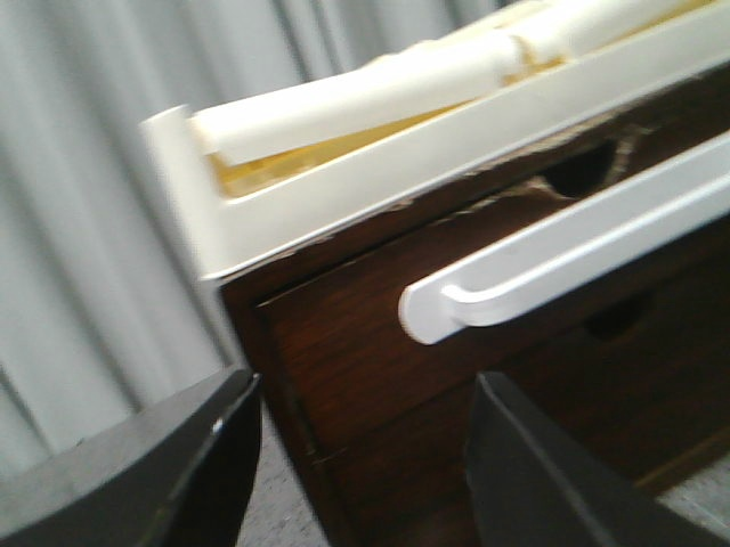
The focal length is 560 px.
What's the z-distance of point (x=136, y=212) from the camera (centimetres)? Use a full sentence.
From the lens, point (x=136, y=212) is about 73.7 cm away.
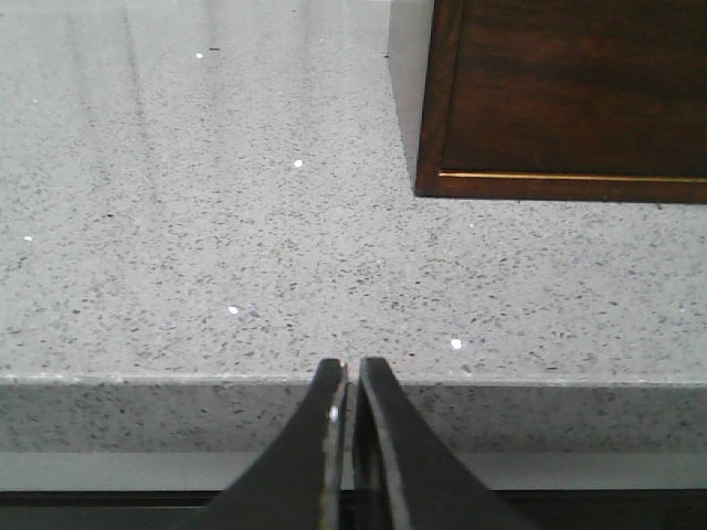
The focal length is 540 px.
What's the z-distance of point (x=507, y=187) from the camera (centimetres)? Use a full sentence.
From the lens, point (x=507, y=187) is about 28.2 cm away.
